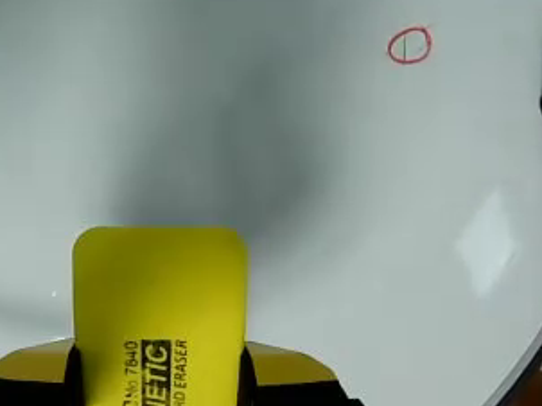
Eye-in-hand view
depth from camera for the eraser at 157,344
91 millimeters
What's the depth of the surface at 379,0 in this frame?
206 millimeters
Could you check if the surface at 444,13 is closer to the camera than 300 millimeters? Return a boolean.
true
